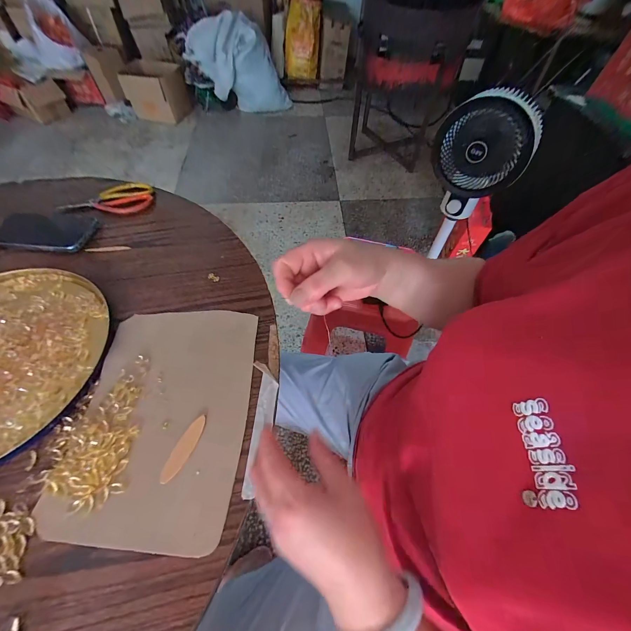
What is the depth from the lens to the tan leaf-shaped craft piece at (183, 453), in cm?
30.4
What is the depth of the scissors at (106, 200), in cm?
51.5
